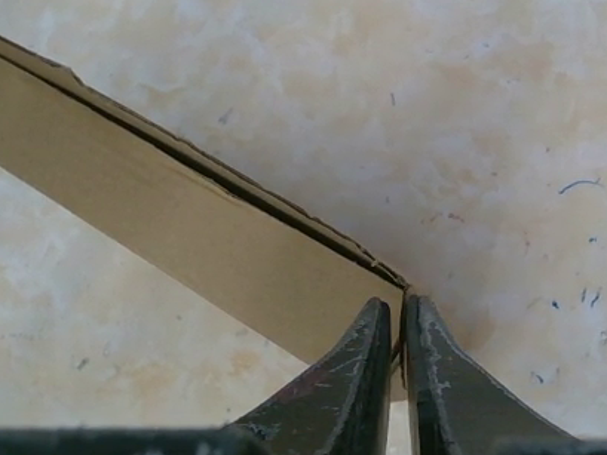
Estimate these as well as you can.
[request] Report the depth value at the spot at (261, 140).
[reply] 34.6 centimeters
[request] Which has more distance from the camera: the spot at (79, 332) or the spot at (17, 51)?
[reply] the spot at (79, 332)
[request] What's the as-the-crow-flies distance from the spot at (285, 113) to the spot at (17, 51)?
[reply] 14.7 centimeters
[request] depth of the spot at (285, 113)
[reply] 34.6 centimeters
